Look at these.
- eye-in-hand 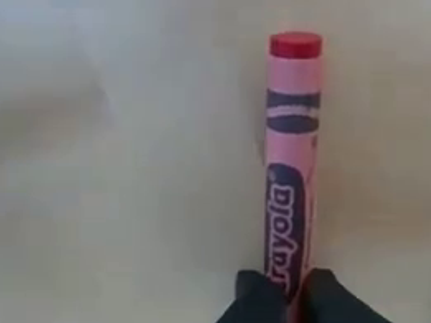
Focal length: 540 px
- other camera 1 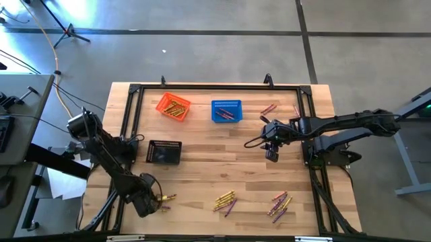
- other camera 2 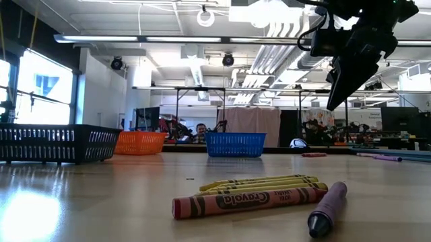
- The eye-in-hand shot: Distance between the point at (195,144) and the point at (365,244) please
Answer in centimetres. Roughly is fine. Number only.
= 4
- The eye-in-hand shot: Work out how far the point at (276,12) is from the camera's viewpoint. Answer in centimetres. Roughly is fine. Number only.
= 9
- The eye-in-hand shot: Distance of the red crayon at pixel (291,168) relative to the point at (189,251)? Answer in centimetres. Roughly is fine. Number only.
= 3
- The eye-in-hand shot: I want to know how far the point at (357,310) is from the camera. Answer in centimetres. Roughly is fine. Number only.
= 8
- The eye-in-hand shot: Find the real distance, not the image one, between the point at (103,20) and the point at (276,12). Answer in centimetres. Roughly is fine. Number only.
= 3
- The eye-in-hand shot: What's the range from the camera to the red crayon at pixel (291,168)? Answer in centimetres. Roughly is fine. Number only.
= 9
